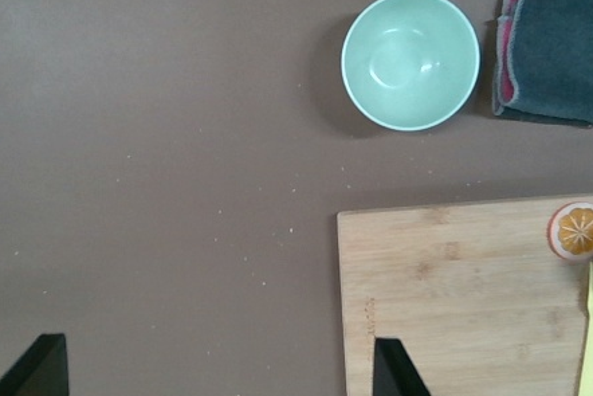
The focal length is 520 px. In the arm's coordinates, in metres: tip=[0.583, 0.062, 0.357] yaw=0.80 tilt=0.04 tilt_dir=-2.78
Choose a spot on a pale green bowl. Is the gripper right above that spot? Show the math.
Pale green bowl: pixel (409, 50)
Going straight down, the gripper lands at: (257, 184)
Offset right in the picture ≈ 0.146 m
Offset up in the picture ≈ 0.128 m
Picture right, in the arm's axes = (cos(yaw), sin(yaw)) = (cos(0.80), sin(0.80)) = (0.697, 0.717)
Picture up, in the arm's axes = (-sin(yaw), cos(yaw)) = (-0.717, 0.697)
Move = offset right × picture right + offset up × picture up = 0.146 × (0.697, 0.717) + 0.128 × (-0.717, 0.697) = (0.010, 0.194) m
Goal = tip + move = (0.583, 0.062) + (0.010, 0.194) = (0.593, 0.256) m
Distance to move = √(0.010² + 0.194²) = 0.194 m
Lined up (within 0.02 m)? 0.194 ≥ 0.02, so no
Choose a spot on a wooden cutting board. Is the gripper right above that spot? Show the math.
Wooden cutting board: pixel (466, 282)
Going straight down, the gripper lands at: (257, 184)
Offset right in the picture ≈ 0.207 m
Offset up in the picture ≈ -0.100 m
Picture right, in the arm's axes = (cos(yaw), sin(yaw)) = (cos(0.80), sin(0.80)) = (0.697, 0.717)
Picture up, in the arm's axes = (-sin(yaw), cos(yaw)) = (-0.717, 0.697)
Move = offset right × picture right + offset up × picture up = 0.207 × (0.697, 0.717) + (-0.100) × (-0.717, 0.697) = (0.216, 0.079) m
Goal = tip + move = (0.583, 0.062) + (0.216, 0.079) = (0.799, 0.141) m
Distance to move = √(0.216² + 0.079²) = 0.230 m
Lined up (within 0.02 m)? 0.230 ≥ 0.02, so no
